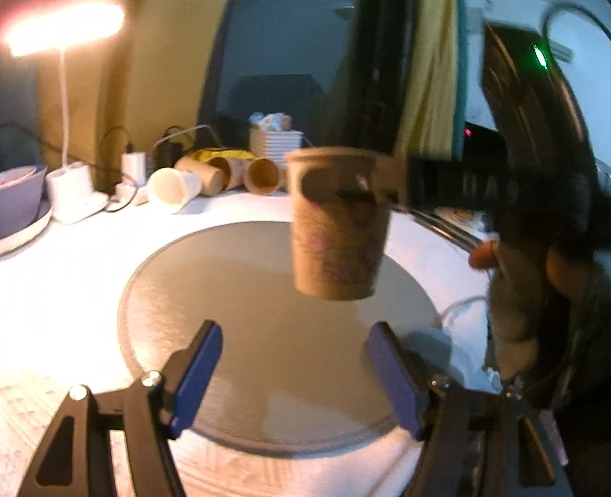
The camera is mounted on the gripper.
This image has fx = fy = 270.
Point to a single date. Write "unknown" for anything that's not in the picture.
unknown
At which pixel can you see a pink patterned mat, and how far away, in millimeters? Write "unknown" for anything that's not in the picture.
unknown
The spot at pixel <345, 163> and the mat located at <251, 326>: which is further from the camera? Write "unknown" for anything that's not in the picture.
The mat located at <251, 326>
